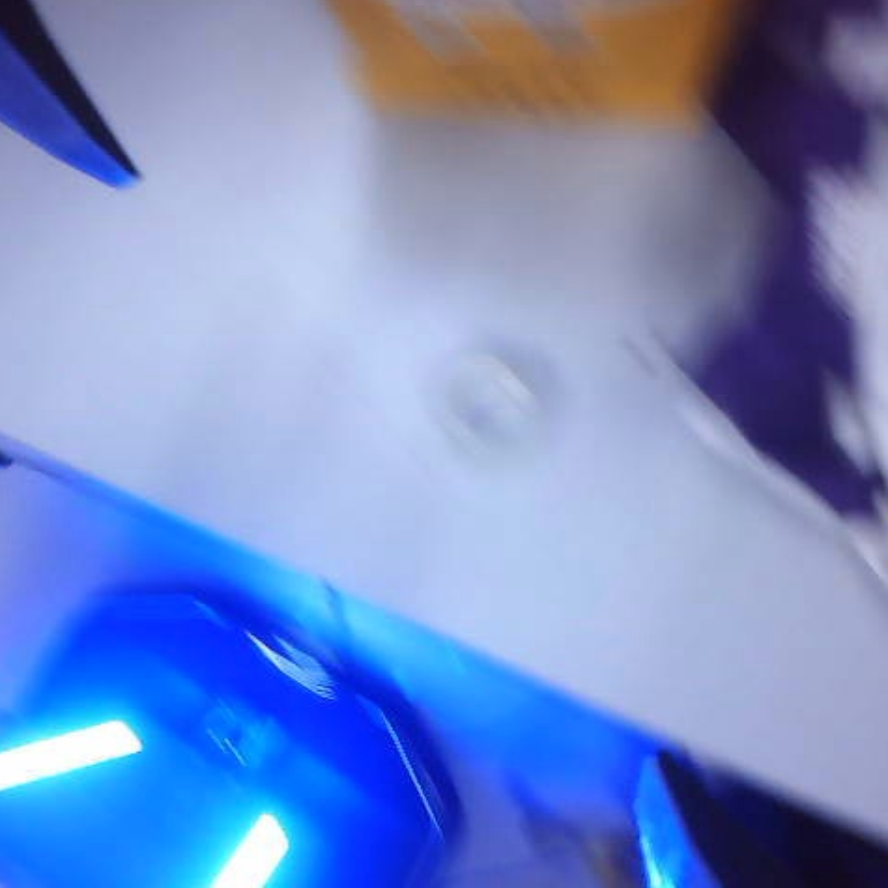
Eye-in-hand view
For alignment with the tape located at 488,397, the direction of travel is right.
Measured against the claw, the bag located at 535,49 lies right.
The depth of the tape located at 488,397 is 37.5 cm.
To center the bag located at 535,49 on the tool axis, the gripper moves 5.6 cm right and 3.8 cm up.
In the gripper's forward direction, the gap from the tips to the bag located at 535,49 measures 29.0 cm.
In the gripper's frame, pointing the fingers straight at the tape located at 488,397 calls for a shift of 4.4 cm right and 10.0 cm down.
